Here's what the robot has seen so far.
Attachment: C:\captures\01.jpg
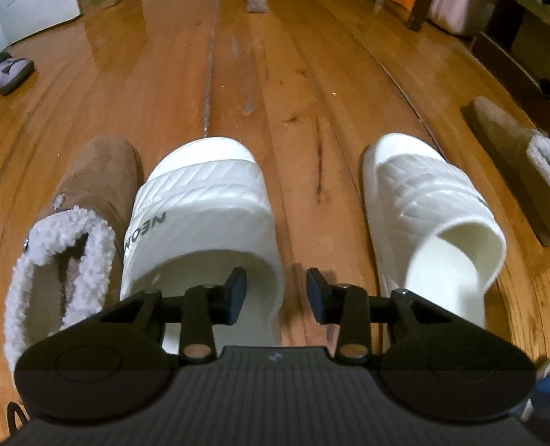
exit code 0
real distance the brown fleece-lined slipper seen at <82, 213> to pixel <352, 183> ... 212 millimeters
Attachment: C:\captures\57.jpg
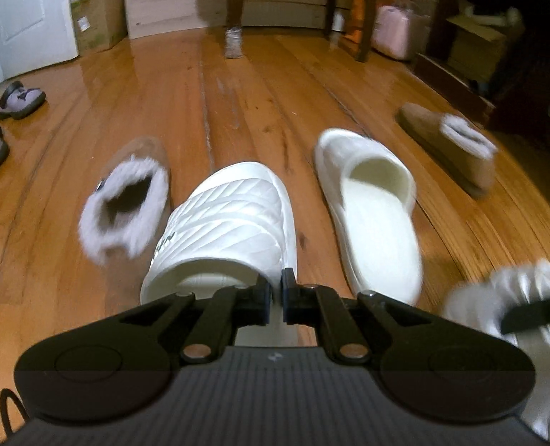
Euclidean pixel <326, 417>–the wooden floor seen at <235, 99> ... 511 millimeters
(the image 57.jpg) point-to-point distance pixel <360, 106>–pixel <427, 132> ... 160 millimeters
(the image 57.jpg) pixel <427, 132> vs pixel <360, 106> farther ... Pixel <360, 106>
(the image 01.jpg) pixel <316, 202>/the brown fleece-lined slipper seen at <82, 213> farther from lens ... Pixel <316, 202>
